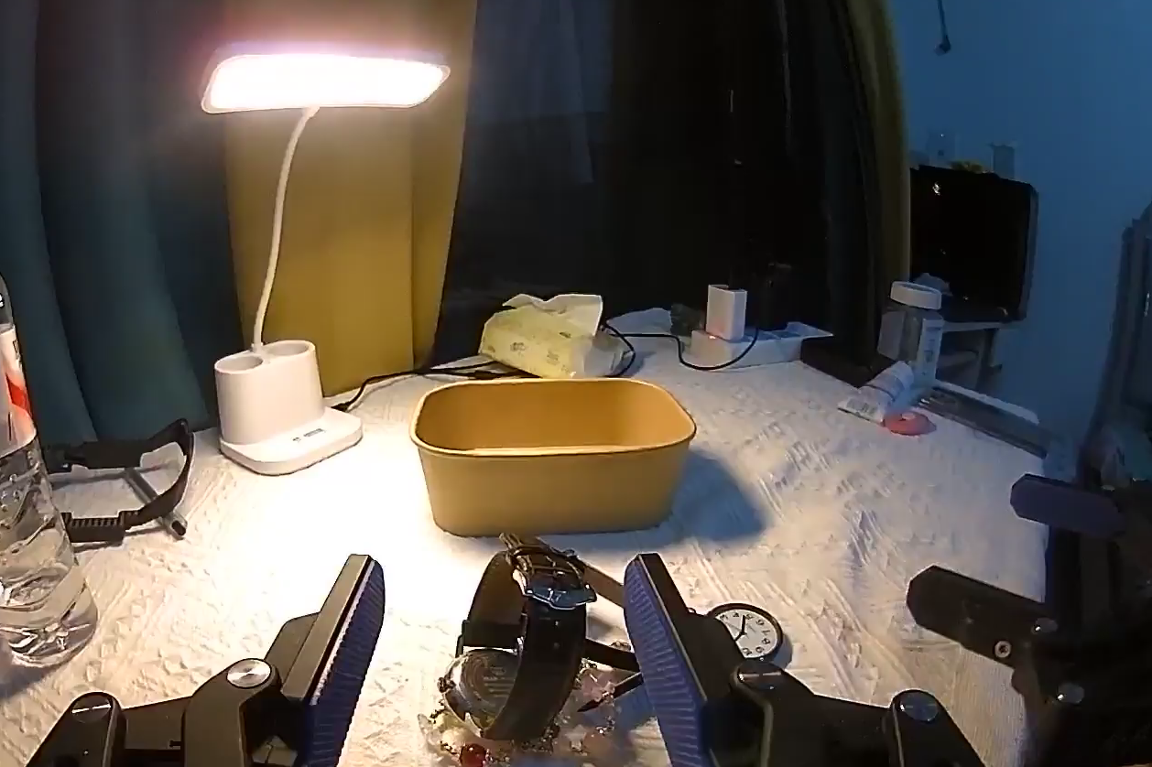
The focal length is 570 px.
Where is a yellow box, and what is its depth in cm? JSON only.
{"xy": [517, 457], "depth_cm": 28.8}
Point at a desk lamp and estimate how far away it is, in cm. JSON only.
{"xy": [278, 424], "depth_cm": 41.8}
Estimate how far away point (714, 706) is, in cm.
7.0
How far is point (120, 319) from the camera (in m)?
0.379
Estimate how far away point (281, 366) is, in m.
0.413
